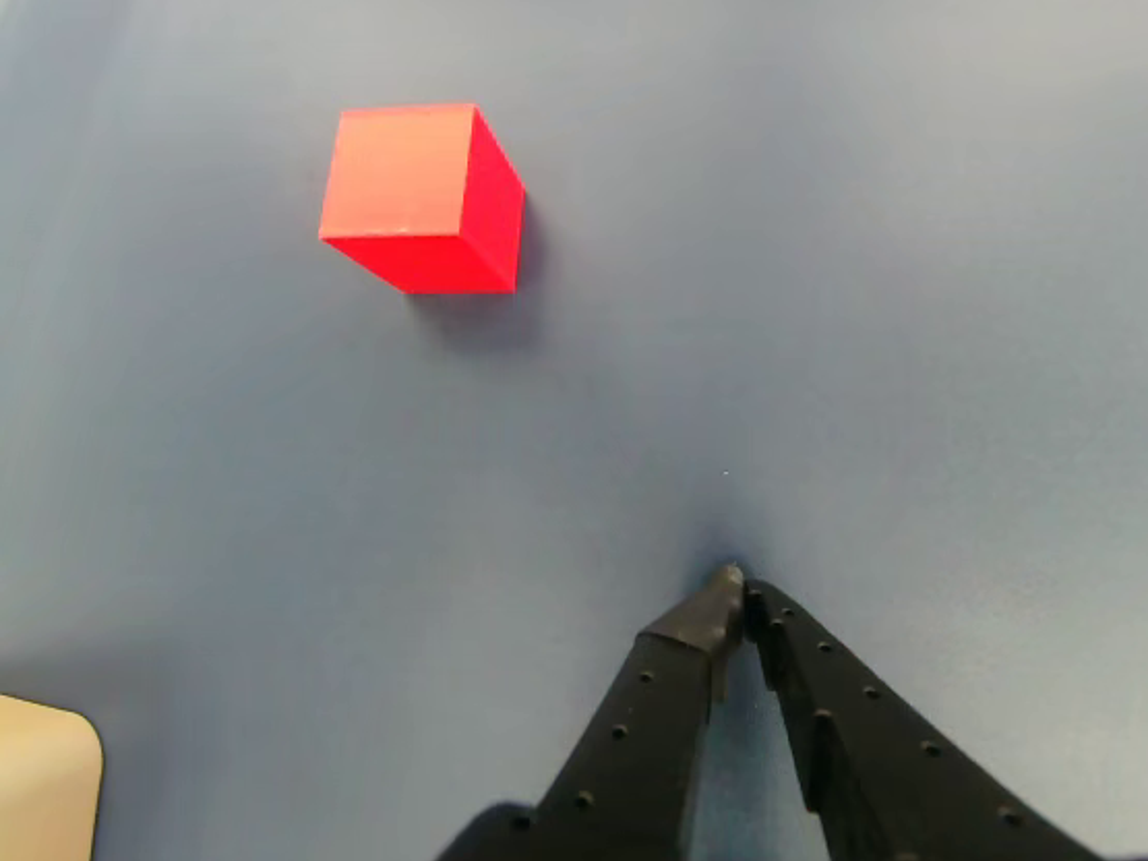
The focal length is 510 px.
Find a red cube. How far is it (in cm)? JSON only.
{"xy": [425, 191], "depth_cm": 13.7}
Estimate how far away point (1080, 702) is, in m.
0.129
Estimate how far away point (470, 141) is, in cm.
13.8
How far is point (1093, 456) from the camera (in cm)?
14.0
